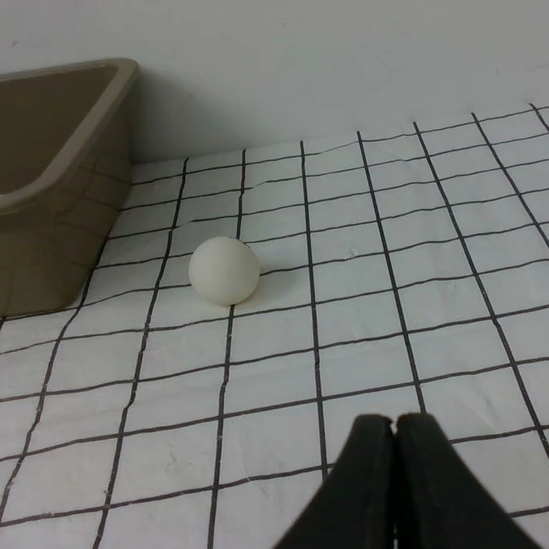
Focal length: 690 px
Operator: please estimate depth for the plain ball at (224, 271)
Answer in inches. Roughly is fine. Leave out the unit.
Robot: 16
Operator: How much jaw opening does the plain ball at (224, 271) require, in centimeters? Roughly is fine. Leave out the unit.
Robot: 4
